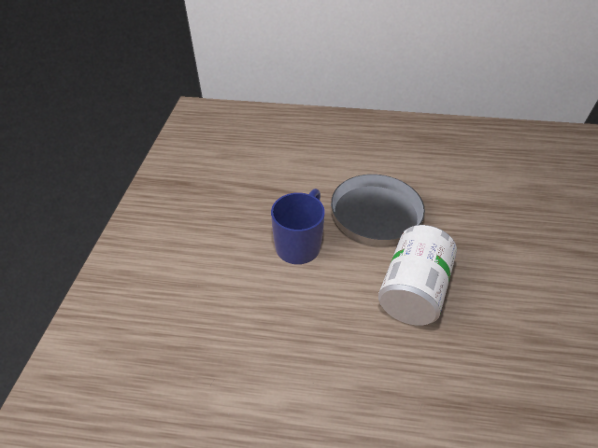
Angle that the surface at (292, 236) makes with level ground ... 90°
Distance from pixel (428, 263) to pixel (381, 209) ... 0.176 m
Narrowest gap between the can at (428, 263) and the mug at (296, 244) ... 0.098 m
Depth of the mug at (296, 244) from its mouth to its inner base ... 0.070 m
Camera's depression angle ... 47°
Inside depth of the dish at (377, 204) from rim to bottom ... 0.021 m
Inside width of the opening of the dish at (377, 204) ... 0.136 m
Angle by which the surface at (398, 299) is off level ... 90°
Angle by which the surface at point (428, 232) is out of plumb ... 82°
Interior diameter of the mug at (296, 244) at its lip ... 0.066 m
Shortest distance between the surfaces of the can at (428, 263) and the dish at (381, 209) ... 0.010 m
